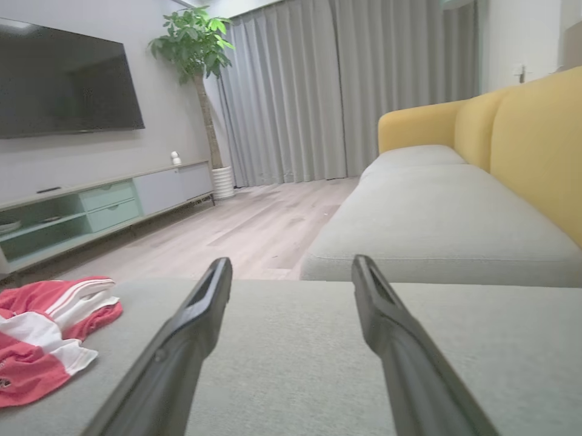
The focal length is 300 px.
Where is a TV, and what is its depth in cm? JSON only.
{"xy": [48, 74], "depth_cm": 199.9}
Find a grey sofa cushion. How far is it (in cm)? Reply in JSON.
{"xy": [445, 227], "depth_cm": 65.5}
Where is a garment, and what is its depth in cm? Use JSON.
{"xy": [3, 346], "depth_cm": 35.2}
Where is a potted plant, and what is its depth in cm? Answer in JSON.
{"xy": [191, 46], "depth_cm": 300.1}
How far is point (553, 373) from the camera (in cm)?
24.1
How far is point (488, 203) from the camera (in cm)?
77.1
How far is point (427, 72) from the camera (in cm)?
313.3
